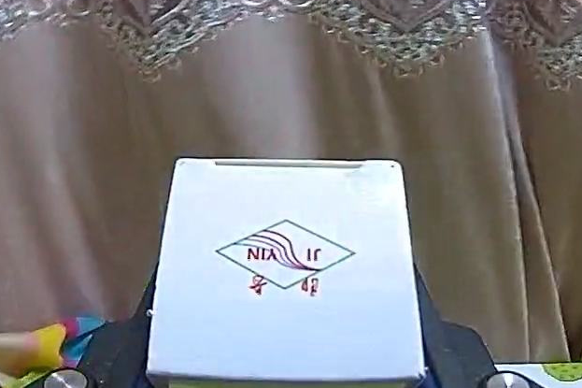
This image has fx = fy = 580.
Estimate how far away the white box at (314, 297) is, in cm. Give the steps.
Actual size ~ 4.0 cm
Endpoints: (155, 296), (415, 298)
Size in pixels = sqrt((415 - 155)**2 + (298 - 296)**2) = 260 px
Distance = focal length * actual size / size in pixels = 580 * 4.0 / 260 = 8.9 cm
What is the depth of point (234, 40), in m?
0.670
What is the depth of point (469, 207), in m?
0.676
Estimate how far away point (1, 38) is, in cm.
66.2
